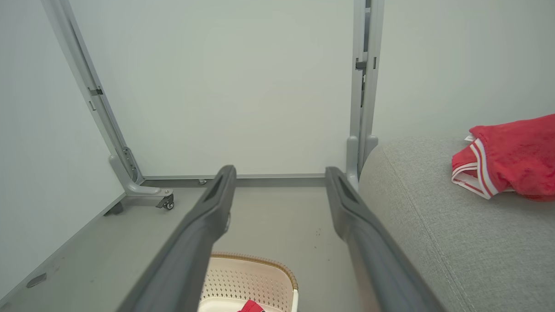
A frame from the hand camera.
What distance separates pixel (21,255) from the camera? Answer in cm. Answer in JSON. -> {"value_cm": 57.8}
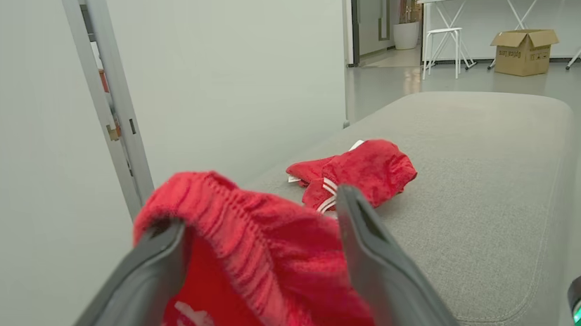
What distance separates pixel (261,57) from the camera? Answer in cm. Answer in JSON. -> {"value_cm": 105.4}
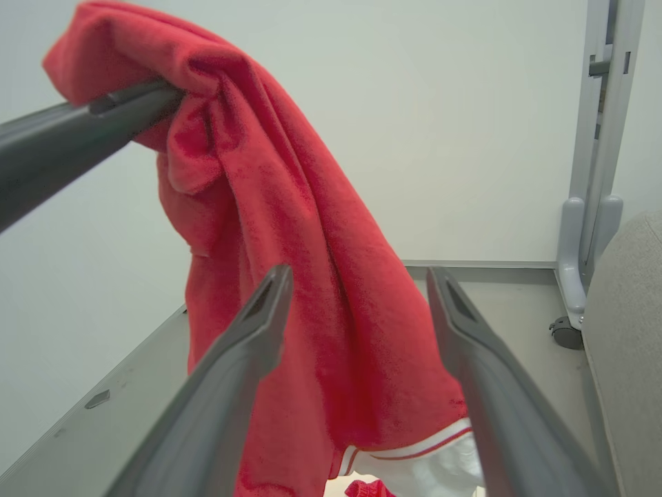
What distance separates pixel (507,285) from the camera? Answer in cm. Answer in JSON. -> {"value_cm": 82.6}
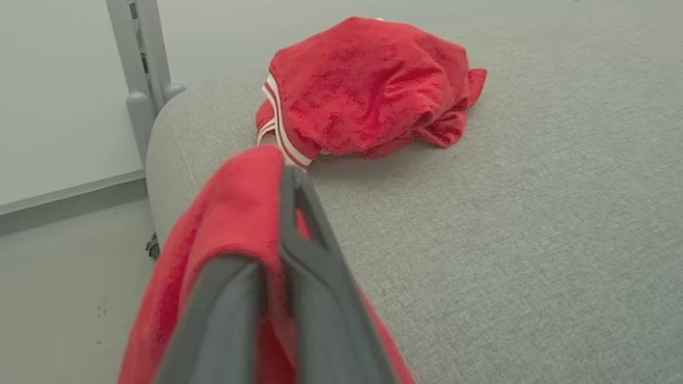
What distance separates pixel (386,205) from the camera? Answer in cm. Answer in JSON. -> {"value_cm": 35.0}
